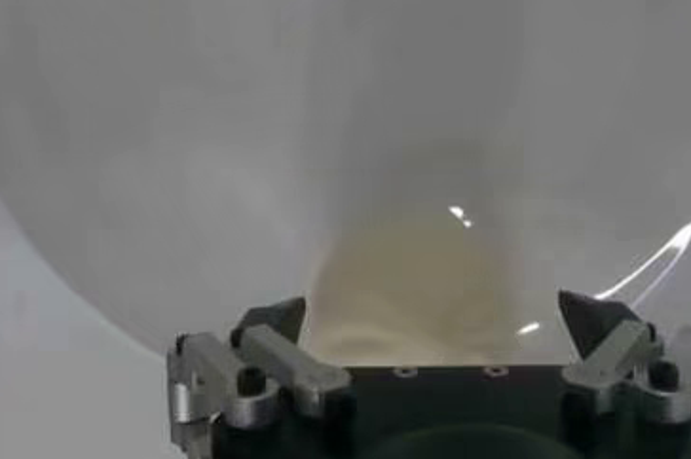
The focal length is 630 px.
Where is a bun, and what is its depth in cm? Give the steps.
Pixel: (422, 279)
Endpoints: (310, 287), (511, 287)
Size in the image = 511 − 310 = 201 px
Real size ≈ 8.6 cm
Depth = focal length × real size / size in the image = 630 × 8.6 / 201 = 27.0 cm
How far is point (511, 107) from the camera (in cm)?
25.4
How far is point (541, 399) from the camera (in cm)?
15.1
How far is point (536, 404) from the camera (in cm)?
15.0
